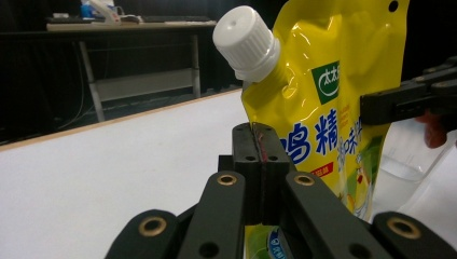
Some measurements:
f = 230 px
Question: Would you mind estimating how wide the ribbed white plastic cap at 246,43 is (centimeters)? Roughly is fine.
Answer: 2 cm.

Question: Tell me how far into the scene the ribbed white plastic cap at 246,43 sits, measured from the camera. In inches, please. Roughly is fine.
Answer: 4 in.

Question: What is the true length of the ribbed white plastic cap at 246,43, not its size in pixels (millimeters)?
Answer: 32 mm.

